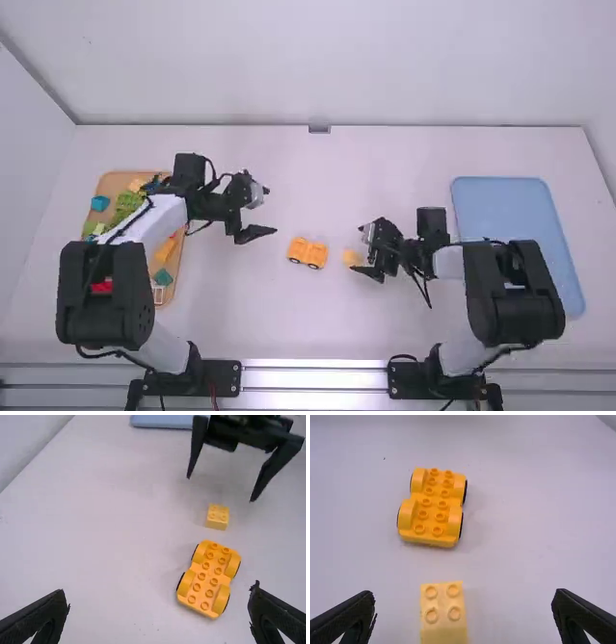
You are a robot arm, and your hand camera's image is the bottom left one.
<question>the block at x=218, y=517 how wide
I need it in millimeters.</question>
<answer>Approx. 34 millimeters</answer>
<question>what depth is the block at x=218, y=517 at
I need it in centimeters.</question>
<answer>Approx. 28.8 centimeters</answer>
